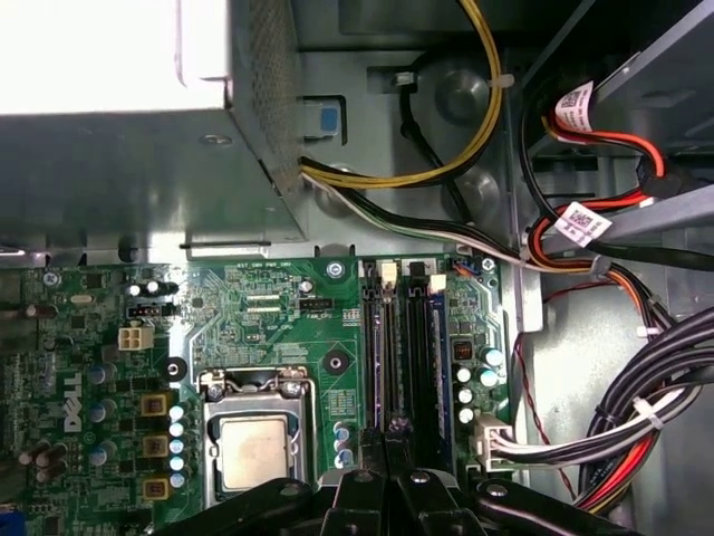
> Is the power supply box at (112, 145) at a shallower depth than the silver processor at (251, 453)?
Yes.
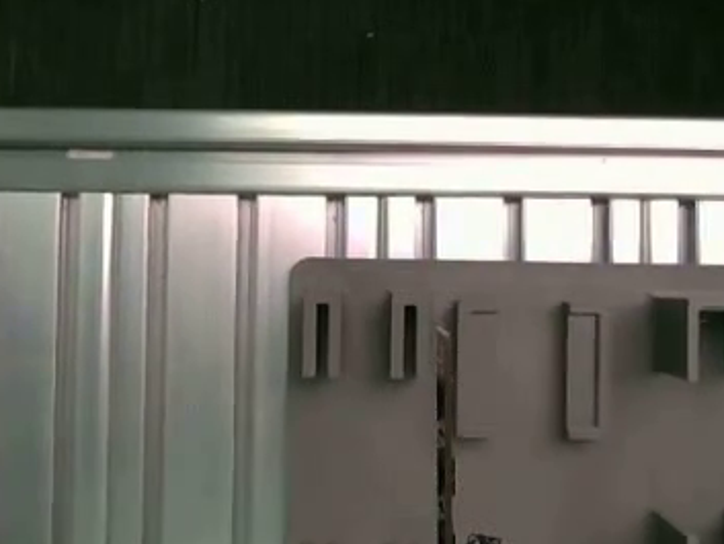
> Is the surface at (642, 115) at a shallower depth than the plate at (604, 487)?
No.
